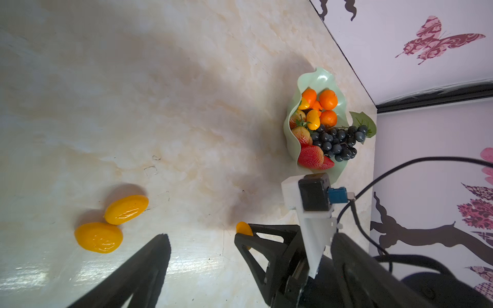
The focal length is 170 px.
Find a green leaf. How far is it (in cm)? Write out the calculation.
Location: (362, 119)
Edges: (351, 111), (375, 134)
Apparent size = sqrt((375 - 351)**2 + (134 - 111)**2) = 33 px
Actual size ~ 7.3 cm
Distance from the camera = focal length * actual size / apparent size = 170 * 7.3 / 33 = 37.6 cm
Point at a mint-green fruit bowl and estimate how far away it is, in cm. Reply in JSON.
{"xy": [319, 80], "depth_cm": 36.7}
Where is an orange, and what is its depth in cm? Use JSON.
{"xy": [329, 102], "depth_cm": 37.6}
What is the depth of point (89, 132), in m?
0.17
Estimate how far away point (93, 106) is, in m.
0.17
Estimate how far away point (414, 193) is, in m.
0.67
